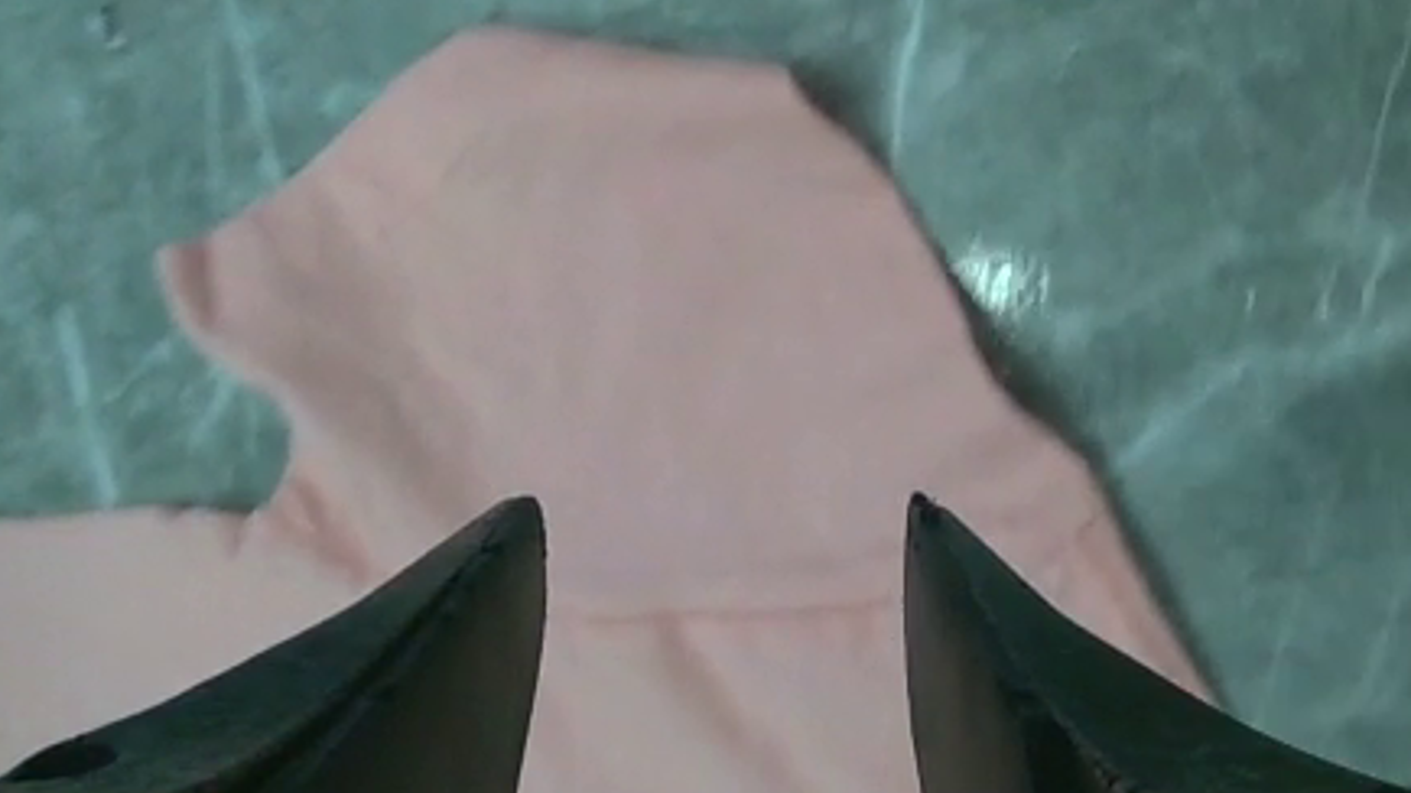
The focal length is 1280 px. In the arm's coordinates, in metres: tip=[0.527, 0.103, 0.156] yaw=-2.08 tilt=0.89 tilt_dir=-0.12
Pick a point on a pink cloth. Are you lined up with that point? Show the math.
Pink cloth: pixel (596, 281)
Where the gripper would land if lowered vertically: (1016, 421)
Offset right in the picture ≈ -0.102 m
Offset up in the picture ≈ 0.029 m
Picture right, in the arm's axes = (cos(yaw), sin(yaw)) = (cos(-2.08), sin(-2.08)) = (-0.487, -0.873)
Picture up, in the arm's axes = (-sin(yaw), cos(yaw)) = (0.873, -0.487)
Move = offset right · picture right + offset up · picture up = -0.102 · (-0.487, -0.873) + 0.029 · (0.873, -0.487) = (0.075, 0.075) m
Goal = tip + move = (0.527, 0.103) + (0.075, 0.075) = (0.602, 0.178) m
Distance to move = √(0.075² + 0.075²) = 0.106 m
Lined up (within 0.02 m)? 0.106 ≥ 0.02, so no
